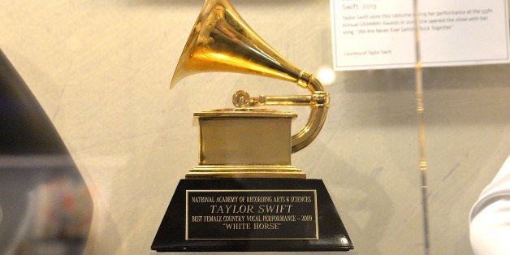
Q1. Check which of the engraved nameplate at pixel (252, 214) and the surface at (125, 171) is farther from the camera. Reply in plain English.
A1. The surface at (125, 171) is further away.

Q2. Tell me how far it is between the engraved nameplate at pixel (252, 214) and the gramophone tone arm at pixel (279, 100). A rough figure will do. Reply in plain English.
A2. Straight line: 13 centimeters.

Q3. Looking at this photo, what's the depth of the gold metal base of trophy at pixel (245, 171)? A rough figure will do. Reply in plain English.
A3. 87 centimeters from the camera.

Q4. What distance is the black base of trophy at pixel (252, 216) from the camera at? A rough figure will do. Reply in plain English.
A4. 86 centimeters from the camera.

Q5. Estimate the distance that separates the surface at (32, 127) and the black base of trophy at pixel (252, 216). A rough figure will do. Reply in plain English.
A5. Around 25 centimeters.

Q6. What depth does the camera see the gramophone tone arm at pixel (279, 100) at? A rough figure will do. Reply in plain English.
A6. Its depth is about 92 centimeters.

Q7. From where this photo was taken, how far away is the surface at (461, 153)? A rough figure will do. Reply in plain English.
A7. About 98 centimeters from the camera.

